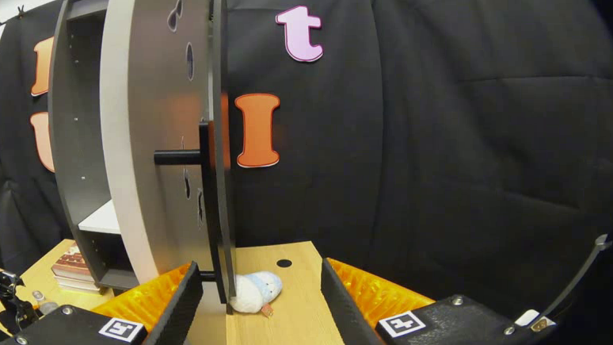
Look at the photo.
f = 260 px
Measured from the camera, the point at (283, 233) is 116.0 cm away.
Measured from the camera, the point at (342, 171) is 112.7 cm away.
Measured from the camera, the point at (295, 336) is 54.0 cm away.
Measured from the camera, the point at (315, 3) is 91.3 cm away.
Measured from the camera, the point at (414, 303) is 9.2 cm away.
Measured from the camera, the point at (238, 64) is 90.5 cm away.
